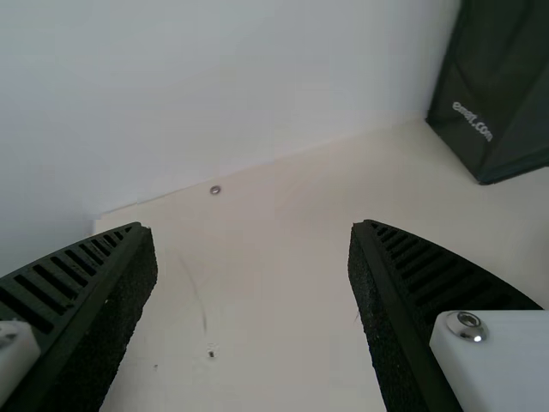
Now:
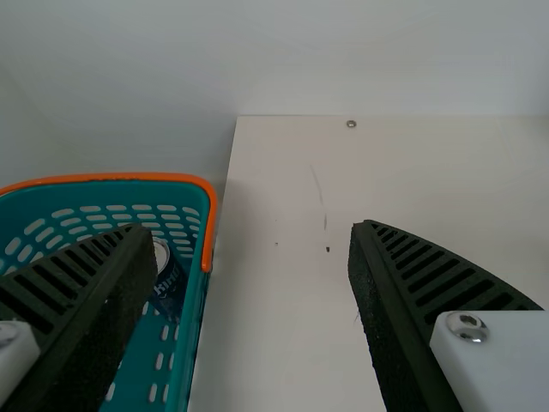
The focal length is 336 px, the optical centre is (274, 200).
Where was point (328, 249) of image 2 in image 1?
[211, 354]
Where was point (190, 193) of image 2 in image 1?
hidden
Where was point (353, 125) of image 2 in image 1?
[218, 191]
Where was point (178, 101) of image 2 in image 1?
[18, 225]
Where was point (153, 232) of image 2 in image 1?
hidden
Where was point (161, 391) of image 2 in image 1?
out of view
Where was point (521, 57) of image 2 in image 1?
[352, 84]
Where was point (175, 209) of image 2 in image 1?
hidden
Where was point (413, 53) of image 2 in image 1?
[244, 110]
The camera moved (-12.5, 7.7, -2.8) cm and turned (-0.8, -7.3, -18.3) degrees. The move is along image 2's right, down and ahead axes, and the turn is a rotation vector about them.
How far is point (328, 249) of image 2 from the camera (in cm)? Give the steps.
Match in image 1: (211, 354)
Lens distortion: small
With the camera's turn undone = (211, 354) rotated by (0.8, 7.3, 18.3) degrees = (211, 325)
Shift in x = 211 - 328 = -117 px
Pixels from centre = 211 - 274 = -63 px
Depth = (focal length * move right - pixels from centre * move ahead) / shift = (336 * (-12.5) - (-63) * (-2.8)) / (-117) = (-4200 - 176.4) / (-117) = -4376.4 / (-117) = 37.4 cm
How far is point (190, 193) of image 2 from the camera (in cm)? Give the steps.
Match in image 1: hidden, so can't triangulate
Depth ≈ 38.6 cm
